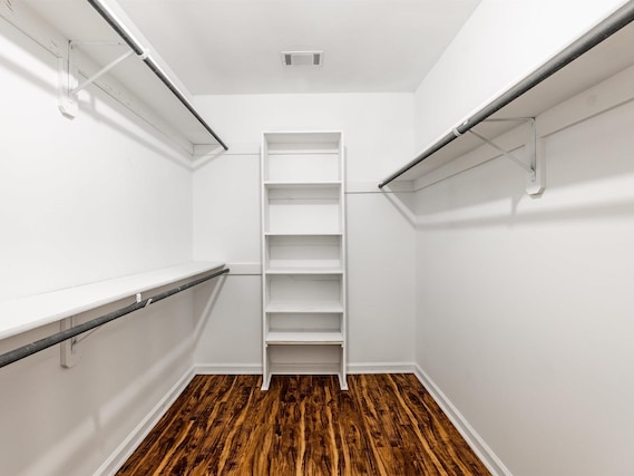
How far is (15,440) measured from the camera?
101 cm

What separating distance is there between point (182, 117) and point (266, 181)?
2.48ft

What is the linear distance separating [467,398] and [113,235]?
6.83 ft

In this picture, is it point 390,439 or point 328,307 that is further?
point 328,307

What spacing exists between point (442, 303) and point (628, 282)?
1306 millimetres

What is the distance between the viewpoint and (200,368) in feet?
8.77

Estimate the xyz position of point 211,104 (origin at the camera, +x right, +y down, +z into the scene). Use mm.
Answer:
(-901, -1134, 2691)

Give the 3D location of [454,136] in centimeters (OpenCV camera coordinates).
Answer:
(53, -39, 127)

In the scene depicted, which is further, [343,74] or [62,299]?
[343,74]

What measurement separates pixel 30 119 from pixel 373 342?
2.57 m

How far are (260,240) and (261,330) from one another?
759 millimetres

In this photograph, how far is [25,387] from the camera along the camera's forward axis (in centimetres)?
105

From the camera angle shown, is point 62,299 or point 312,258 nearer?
point 62,299

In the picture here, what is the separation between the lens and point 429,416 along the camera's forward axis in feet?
6.77

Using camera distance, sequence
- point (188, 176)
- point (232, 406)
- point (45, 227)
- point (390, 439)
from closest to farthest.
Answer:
point (45, 227) < point (390, 439) < point (232, 406) < point (188, 176)

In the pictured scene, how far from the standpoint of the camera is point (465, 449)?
1.75 metres

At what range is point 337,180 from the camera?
267 centimetres

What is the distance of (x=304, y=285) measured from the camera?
8.86ft

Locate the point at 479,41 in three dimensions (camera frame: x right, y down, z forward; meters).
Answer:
(0.85, -1.02, 1.72)

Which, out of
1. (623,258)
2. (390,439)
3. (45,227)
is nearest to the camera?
(623,258)

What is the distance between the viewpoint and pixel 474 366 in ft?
5.85

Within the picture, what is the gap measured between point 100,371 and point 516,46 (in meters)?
2.35

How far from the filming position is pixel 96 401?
1.41m
